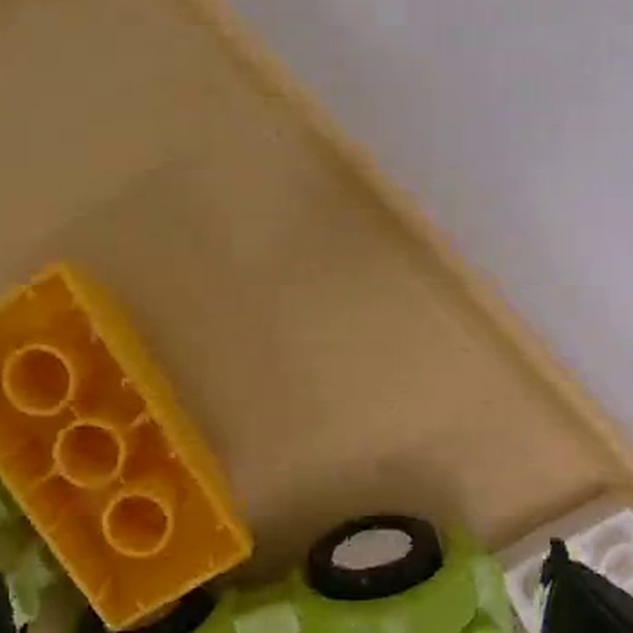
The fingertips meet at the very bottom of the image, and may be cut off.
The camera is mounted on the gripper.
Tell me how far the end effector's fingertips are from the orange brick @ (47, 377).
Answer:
63 millimeters
